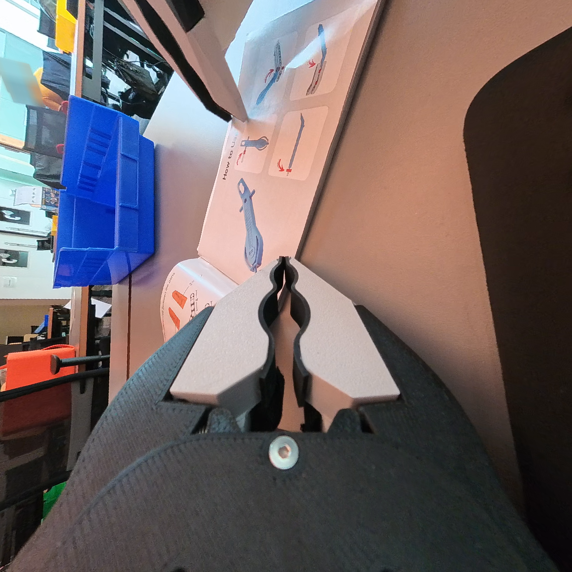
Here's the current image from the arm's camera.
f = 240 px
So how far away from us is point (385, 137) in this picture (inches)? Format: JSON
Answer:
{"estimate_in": 4.6}
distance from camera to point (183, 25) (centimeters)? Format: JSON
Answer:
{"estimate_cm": 13.0}
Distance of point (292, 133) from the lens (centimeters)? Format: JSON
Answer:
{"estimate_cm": 16.0}
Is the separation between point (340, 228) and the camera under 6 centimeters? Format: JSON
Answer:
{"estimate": false}
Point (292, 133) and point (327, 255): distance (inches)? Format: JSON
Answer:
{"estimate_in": 3.5}
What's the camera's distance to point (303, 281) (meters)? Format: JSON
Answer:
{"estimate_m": 0.111}
